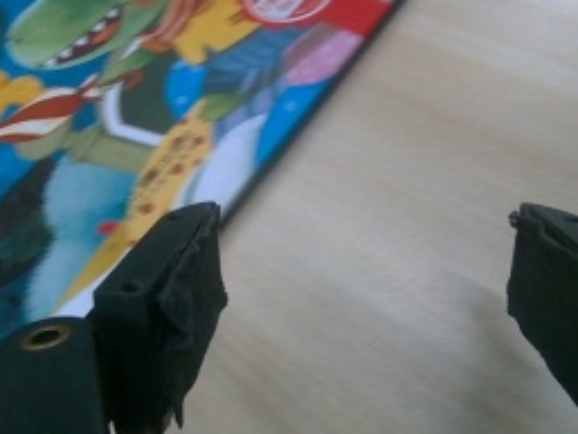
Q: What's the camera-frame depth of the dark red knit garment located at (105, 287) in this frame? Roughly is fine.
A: Not found
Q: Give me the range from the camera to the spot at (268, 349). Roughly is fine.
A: 13 centimeters
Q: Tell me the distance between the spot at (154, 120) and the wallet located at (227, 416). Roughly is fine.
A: Not in the image
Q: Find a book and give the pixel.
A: (12, 131)
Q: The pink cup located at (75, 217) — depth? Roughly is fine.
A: Not found
